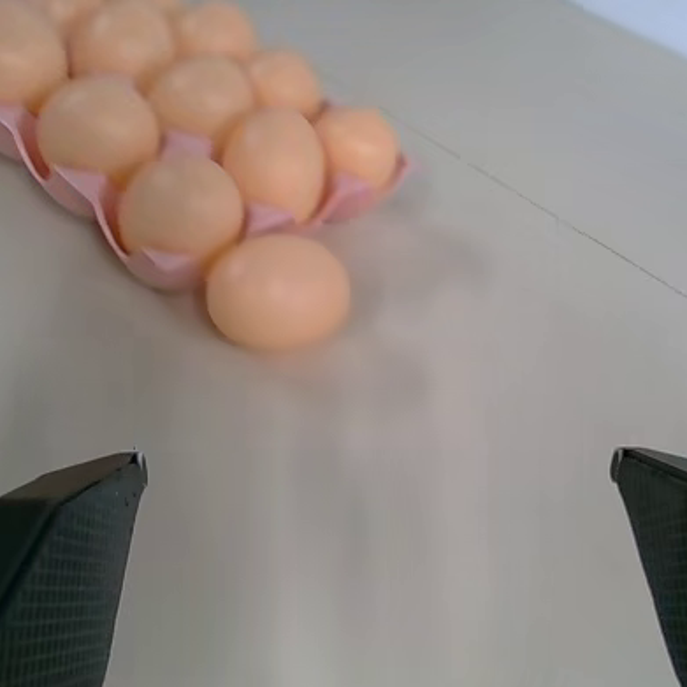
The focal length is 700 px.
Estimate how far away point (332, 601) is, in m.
0.189
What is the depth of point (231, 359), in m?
0.242
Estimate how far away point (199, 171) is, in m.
0.224
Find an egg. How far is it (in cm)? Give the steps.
Location: (278, 290)
Opposite edges: (206, 293), (348, 293)
Size in pixels = 348 − 206 = 142 px
True size ≈ 4.7 cm
Depth = focal length × true size / size in pixels = 700 × 4.7 / 142 = 23.2 cm
